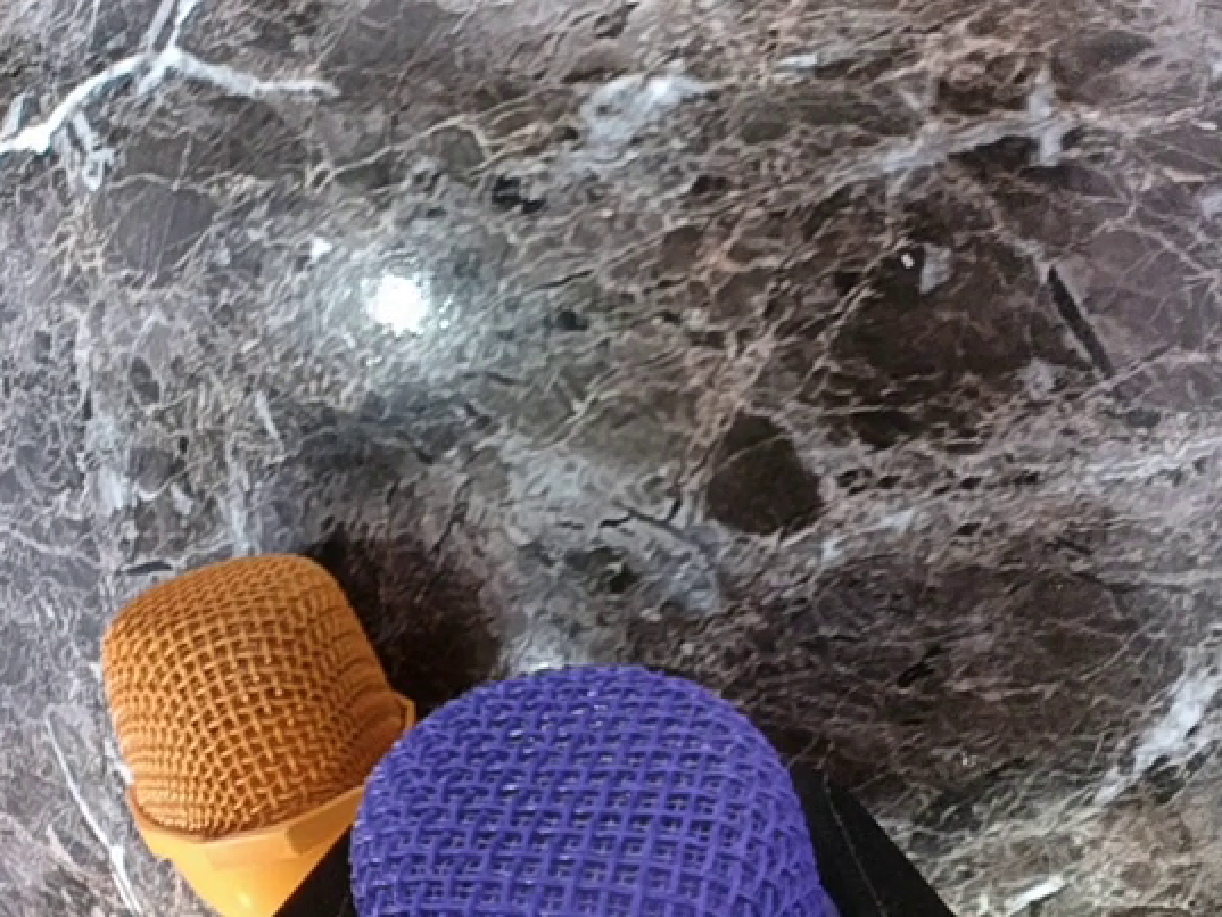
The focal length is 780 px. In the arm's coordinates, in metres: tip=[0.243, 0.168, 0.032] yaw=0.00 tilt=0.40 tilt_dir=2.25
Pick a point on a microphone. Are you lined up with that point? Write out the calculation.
Microphone: pixel (576, 818)
Where the gripper would land: (652, 736)
Offset right in the picture ≈ 0.004 m
Offset up in the picture ≈ 0.022 m (measured in the arm's xy plane; from this camera angle, the point appears below the landing spot)
Picture right, in the arm's axes = (cos(yaw), sin(yaw)) = (cos(0.00), sin(0.00)) = (1.000, 0.000)
Picture up, in the arm's axes = (-sin(yaw), cos(yaw)) = (0.000, 1.000)
Move = offset right × picture right + offset up × picture up = 0.004 × (1.000, 0.000) + 0.022 × (0.000, 1.000) = (0.004, 0.022) m
Goal = tip + move = (0.243, 0.168) + (0.004, 0.022) = (0.247, 0.190) m
Length of the move = √(0.004² + 0.022²) = 0.022 m
Lined up (within 0.02 m)? 0.022 ≥ 0.02, so no
